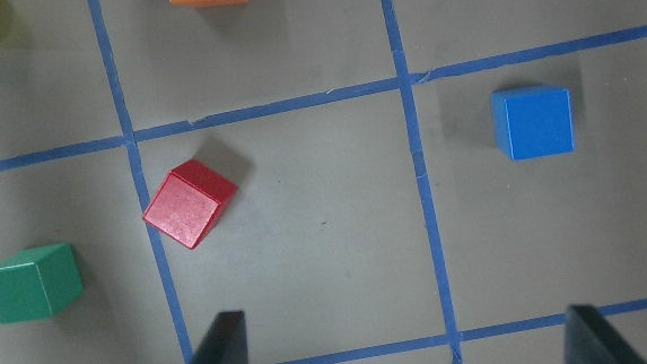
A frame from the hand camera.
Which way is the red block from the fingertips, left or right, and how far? left: 0.15m
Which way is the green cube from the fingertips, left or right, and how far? left: 0.28m
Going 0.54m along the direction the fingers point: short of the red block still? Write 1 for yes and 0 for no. 0
